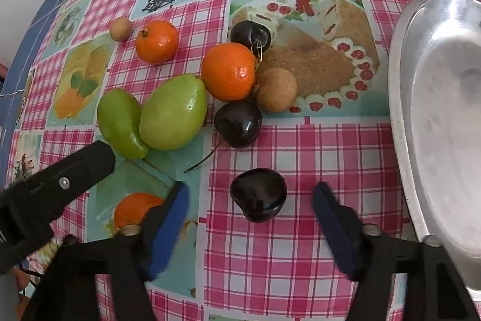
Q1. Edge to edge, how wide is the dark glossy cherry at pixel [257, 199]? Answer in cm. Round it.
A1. Just about 3 centimetres.

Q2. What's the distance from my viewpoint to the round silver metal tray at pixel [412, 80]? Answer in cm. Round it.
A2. Somewhere near 12 centimetres.

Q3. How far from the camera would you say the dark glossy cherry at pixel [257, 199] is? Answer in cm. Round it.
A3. Estimated at 11 centimetres.

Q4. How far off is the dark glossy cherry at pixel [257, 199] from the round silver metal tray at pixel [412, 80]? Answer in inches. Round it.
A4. It comes to 5 inches.

